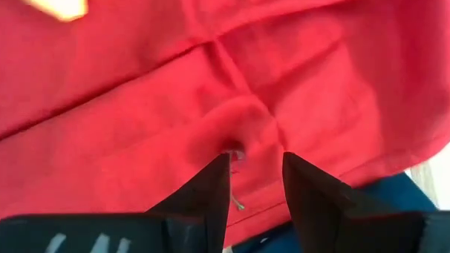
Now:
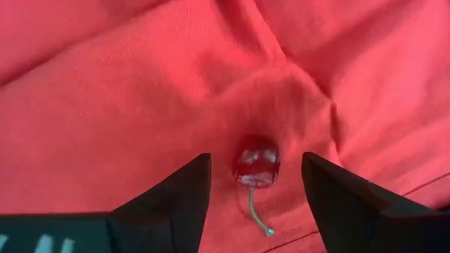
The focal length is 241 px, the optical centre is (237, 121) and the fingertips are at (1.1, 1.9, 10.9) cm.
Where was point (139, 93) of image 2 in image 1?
[157, 114]
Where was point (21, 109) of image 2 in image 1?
[82, 124]
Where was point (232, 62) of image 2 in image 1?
[215, 94]
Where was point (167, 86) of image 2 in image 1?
[174, 109]
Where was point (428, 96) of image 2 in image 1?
[341, 116]
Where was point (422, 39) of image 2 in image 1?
[334, 81]
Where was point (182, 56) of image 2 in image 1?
[184, 91]
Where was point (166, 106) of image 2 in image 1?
[173, 122]
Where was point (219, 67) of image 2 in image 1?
[206, 97]
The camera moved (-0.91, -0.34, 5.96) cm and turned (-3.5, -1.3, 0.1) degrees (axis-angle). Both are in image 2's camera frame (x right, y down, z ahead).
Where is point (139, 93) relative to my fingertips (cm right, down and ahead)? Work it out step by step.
Match in image 1: (157, 114)
Lens distortion: small
Corrected for the turn = (157, 114) rotated by (3.5, 1.3, -0.1) degrees = (163, 99)
Shift in x = 163 − 139 = 24 px
Pixels from centre = 163 − 237 = -74 px
Depth = (focal length × move right − pixels from centre × move ahead) / shift = (241 × (-0.91) − (-74) × 5.96) / 24 = (-219.31 − (-441.04)) / 24 = 221.73 / 24 = 9.2 cm
Right of the camera = (x − centre x) × depth / focal length = (139 − 237) × 9.2 / 241 = -3.7 cm
Down from the camera = (y − centre y) × depth / focal length = (93 − 121) × 9.2 / 241 = -1.1 cm
From the fingertips = (right, down, depth) − fingertips = (-3.7, -1.1, 9.2) − (1.1, 1.9, 10.9) = (-4.8, -3.0, -1.7) cm
Between the fingers? no
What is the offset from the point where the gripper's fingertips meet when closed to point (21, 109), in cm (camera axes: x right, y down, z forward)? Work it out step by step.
Match in image 1: (82, 124)
Lens distortion: small
Corrected for the turn = (82, 124) rotated by (3.5, 1.3, -0.1) degrees = (89, 110)
Shift in x = 89 − 21 = 68 px
Pixels from centre = 89 − 237 = -148 px
Depth = (focal length × move right − pixels from centre × move ahead) / shift = (241 × (-0.91) − (-148) × 5.96) / 68 = (-219.31 − (-882.08)) / 68 = 662.77 / 68 = 9.7 cm
Right of the camera ≈ -8.9 cm
Down from the camera ≈ -0.5 cm
From the fingertips = (right, down, depth) − fingertips = (-8.9, -0.5, 9.7) − (1.1, 1.9, 10.9) = (-10.0, -2.4, -1.2) cm
Between the fingers? no
